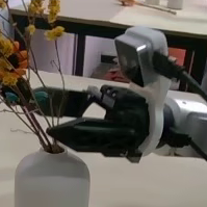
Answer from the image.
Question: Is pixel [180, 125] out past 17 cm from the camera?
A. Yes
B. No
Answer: A

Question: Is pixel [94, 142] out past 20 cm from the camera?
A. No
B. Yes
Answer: B

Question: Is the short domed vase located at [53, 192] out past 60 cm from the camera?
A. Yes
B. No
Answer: B

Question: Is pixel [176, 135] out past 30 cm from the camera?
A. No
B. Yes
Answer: B

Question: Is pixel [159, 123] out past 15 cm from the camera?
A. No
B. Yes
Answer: B

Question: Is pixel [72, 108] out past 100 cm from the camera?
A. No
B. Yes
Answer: A

